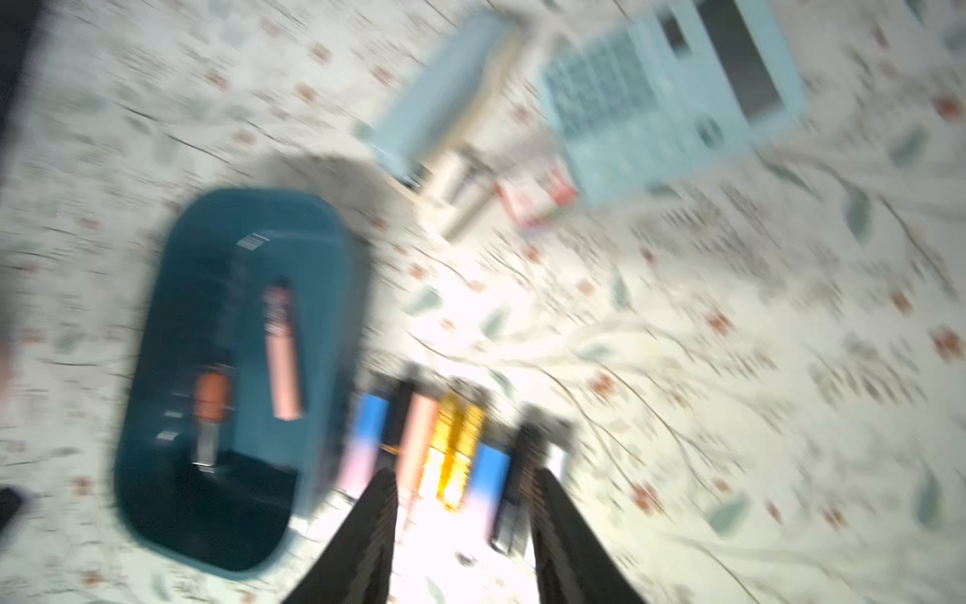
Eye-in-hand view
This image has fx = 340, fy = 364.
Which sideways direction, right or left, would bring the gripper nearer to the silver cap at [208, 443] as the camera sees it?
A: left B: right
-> A
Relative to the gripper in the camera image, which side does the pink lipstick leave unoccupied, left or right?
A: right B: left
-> A
